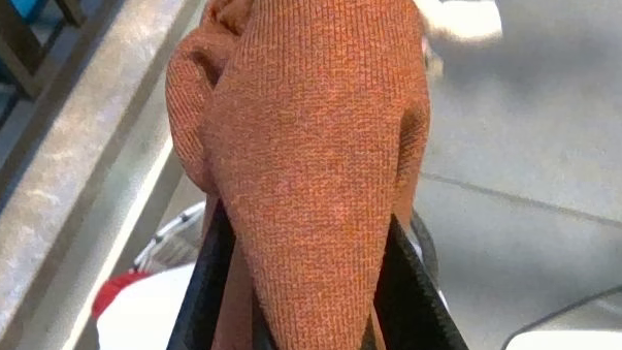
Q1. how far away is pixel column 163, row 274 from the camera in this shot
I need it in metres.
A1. 0.709 m

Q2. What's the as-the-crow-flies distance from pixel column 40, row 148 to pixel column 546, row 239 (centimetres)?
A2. 78.5 cm

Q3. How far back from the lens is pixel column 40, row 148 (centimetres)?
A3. 90.2 cm

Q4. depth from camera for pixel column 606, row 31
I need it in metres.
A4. 1.288 m

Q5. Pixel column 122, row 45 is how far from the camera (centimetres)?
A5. 101.2 cm

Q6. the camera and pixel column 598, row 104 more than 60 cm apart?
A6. yep

